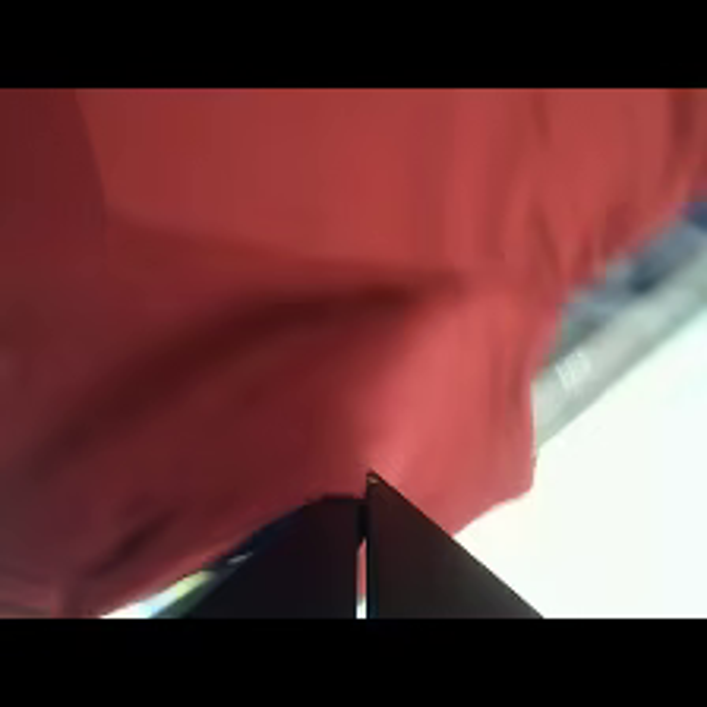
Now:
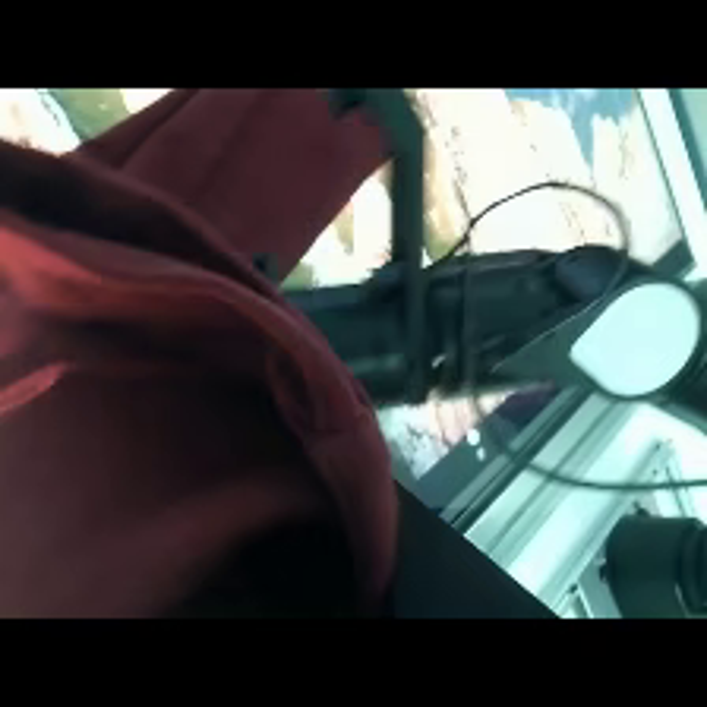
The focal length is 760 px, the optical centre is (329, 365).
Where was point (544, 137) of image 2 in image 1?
out of view
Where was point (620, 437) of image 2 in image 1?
out of view
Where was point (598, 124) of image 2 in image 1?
out of view
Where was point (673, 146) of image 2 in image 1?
out of view
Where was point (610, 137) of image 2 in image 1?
out of view
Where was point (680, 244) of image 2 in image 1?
out of view
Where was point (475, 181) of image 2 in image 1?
out of view
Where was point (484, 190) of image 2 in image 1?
out of view
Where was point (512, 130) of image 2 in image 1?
out of view
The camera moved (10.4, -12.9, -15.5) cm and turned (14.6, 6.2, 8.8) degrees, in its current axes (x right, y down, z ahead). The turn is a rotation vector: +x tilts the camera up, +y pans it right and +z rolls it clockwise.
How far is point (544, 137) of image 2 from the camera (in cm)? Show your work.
Match in image 1: out of view, so can't triangulate
Estimated depth ≈ 77.6 cm
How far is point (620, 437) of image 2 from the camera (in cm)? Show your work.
Match in image 1: out of view, so can't triangulate
Estimated depth ≈ 79.3 cm
